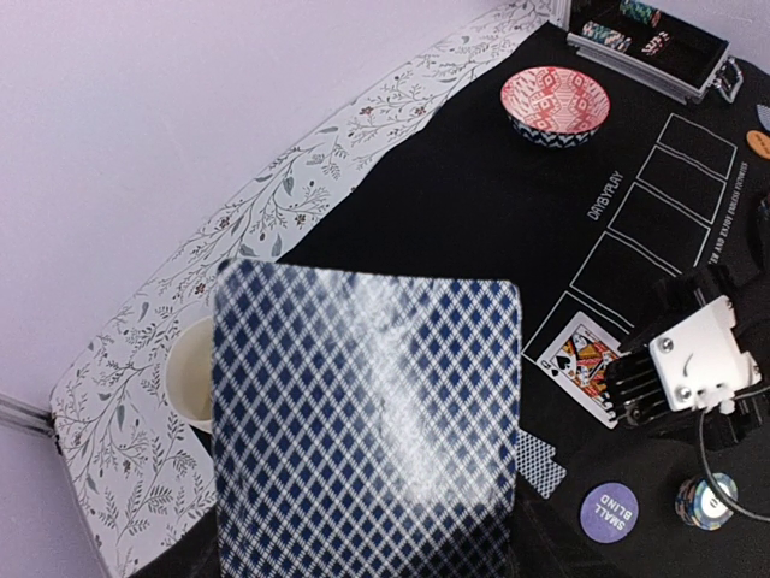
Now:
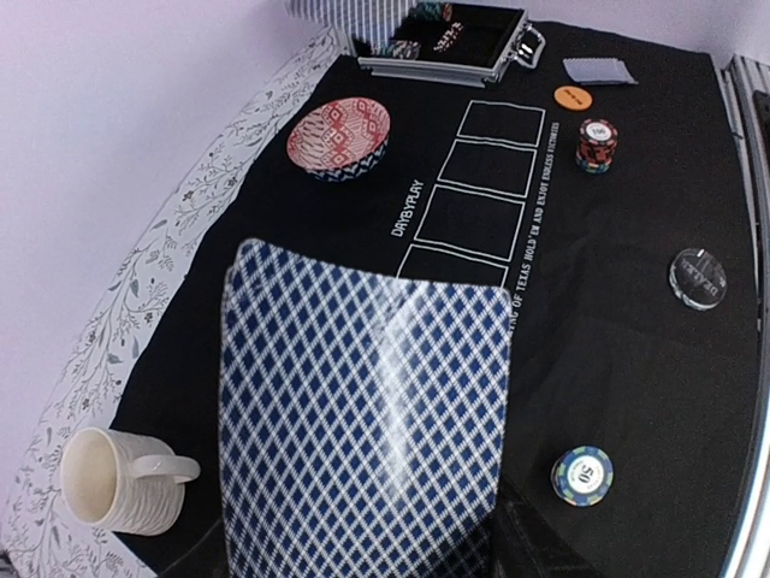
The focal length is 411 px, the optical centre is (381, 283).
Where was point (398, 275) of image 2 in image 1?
[588, 256]
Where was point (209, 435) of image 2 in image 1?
hidden
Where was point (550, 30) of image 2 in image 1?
[747, 71]
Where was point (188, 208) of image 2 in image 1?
[365, 123]
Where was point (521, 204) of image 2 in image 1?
[707, 228]
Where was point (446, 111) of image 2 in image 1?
[648, 114]
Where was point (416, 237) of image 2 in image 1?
[610, 226]
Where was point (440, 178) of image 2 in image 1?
[639, 177]
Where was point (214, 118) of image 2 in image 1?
[407, 44]
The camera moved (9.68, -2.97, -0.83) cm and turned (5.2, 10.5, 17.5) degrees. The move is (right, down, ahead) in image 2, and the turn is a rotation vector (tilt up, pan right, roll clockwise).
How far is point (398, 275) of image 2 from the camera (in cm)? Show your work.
In image 1: (588, 256)
Lens distortion: too large to triangulate
Estimated depth: about 38.0 cm
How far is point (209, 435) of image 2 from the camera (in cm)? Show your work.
In image 1: hidden, so can't triangulate
Estimated depth: about 34.6 cm
